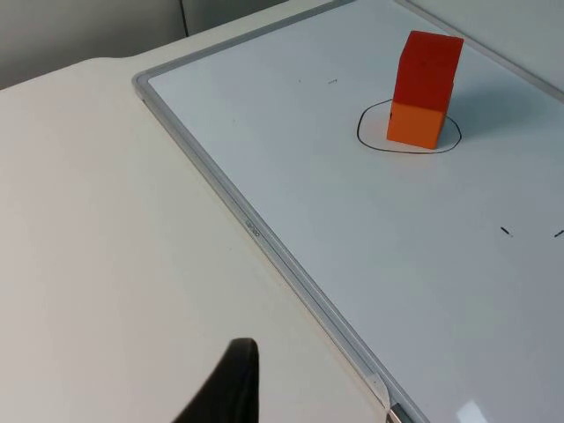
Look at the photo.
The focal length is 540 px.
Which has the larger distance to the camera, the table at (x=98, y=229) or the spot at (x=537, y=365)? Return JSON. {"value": "table at (x=98, y=229)"}
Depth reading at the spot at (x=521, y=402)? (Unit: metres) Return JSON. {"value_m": 0.384}
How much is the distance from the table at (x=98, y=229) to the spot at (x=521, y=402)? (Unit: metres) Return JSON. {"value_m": 0.383}
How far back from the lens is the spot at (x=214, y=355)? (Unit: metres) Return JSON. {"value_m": 0.419}
